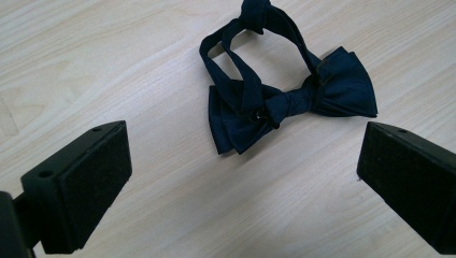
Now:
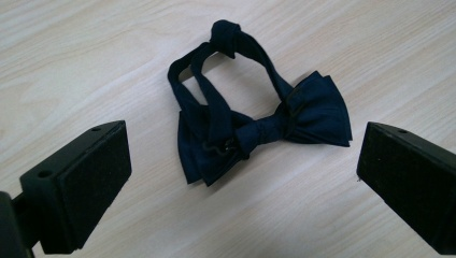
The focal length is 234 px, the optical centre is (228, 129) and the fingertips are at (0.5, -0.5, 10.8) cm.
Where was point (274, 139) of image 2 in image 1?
[302, 110]
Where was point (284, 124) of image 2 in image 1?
[312, 95]
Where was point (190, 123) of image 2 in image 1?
[223, 95]
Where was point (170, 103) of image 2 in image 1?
[200, 79]
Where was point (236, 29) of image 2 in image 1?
[266, 4]
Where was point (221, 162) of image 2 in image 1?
[252, 131]
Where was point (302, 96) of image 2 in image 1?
[329, 70]
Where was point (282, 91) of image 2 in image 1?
[312, 62]
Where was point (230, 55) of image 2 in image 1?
[259, 31]
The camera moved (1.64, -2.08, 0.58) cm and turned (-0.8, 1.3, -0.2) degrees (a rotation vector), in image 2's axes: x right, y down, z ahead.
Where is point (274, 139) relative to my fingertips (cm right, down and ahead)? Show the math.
In image 1: (302, 110)
Lens distortion: small
Corrected for the turn = (302, 110) rotated by (0.8, -1.3, 0.2) degrees = (296, 107)
Shift in y = 107 - 139 = -32 px
Pixels from centre = 107 - 129 = -22 px
Depth = (focal length * move down - pixels from centre * move ahead) / shift = (234 * (-2.08) - (-22) * 0.58) / (-32) = (-486.72 - (-12.76)) / (-32) = -473.96 / (-32) = 14.8 cm
Right of the camera = (x - centre x) * depth / focal length = (274 - 228) * 14.8 / 234 = 2.9 cm
Down from the camera = (y - centre y) * depth / focal length = (139 - 129) * 14.8 / 234 = 0.6 cm
Offset = (right, down, depth) - fingertips = (2.9, 0.6, 14.8) - (0.5, -0.5, 10.8) = (2.4, 1.1, 4.0) cm
Between the fingers? no
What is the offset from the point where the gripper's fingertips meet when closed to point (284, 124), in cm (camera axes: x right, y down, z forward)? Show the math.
In image 1: (312, 95)
Lens distortion: small
Corrected for the turn = (312, 95) rotated by (0.8, -1.3, 0.2) degrees = (306, 92)
Shift in y = 92 - 124 = -32 px
Pixels from centre = 92 - 129 = -37 px
Depth = (focal length * move down - pixels from centre * move ahead) / shift = (234 * (-2.08) - (-37) * 0.58) / (-32) = (-486.72 - (-21.46)) / (-32) = -465.26 / (-32) = 14.5 cm
Right of the camera = (x - centre x) * depth / focal length = (284 - 228) * 14.5 / 234 = 3.5 cm
Down from the camera = (y - centre y) * depth / focal length = (124 - 129) * 14.5 / 234 = -0.3 cm
Offset = (right, down, depth) - fingertips = (3.5, -0.3, 14.5) - (0.5, -0.5, 10.8) = (3.0, 0.2, 3.7) cm
Between the fingers? no
